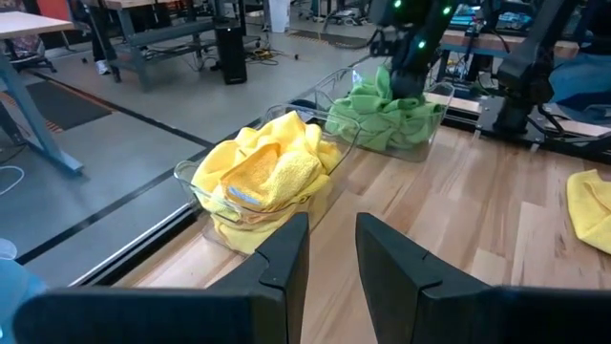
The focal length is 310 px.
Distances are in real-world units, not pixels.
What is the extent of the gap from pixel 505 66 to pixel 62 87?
14.093 feet

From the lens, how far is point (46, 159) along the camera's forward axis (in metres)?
2.231

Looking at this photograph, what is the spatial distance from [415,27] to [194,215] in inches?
17.72

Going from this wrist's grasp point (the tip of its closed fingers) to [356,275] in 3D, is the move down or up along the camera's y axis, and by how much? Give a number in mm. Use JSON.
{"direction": "down", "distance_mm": 108}

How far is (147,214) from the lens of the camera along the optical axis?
1751mm

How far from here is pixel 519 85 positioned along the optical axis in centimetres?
57.6

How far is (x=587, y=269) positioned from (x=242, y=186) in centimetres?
44.4

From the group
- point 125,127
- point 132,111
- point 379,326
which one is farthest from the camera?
point 132,111

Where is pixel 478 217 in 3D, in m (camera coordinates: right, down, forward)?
(0.262, 0.065, 0.470)

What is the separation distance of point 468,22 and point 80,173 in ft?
8.458

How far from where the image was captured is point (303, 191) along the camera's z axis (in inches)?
14.26

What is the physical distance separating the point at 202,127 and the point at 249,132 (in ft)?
7.679

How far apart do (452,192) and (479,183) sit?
0.061 m

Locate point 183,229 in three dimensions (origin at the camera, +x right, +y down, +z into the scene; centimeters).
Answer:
(-18.1, 8.0, 45.1)

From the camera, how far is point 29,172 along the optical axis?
2096 mm

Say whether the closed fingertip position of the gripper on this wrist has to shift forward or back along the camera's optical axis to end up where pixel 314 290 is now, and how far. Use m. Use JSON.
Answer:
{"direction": "forward", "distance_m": 0.261}

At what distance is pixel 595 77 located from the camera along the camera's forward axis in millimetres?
1736

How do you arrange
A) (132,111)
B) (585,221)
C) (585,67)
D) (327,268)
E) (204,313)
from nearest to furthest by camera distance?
(204,313) → (327,268) → (585,221) → (585,67) → (132,111)

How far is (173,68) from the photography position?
3.954 m

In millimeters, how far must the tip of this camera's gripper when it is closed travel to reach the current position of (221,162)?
317

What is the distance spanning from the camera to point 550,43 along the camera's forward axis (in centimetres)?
54.8

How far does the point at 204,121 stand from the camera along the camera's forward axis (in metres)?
2.724

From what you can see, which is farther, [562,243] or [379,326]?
[562,243]

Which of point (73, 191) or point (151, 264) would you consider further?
point (73, 191)

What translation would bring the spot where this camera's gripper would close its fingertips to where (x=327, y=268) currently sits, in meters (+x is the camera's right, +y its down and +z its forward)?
(0.016, 0.102, 0.287)

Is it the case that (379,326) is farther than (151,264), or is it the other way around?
(151,264)

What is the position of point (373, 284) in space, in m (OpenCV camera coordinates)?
(0.019, 0.031, 0.086)
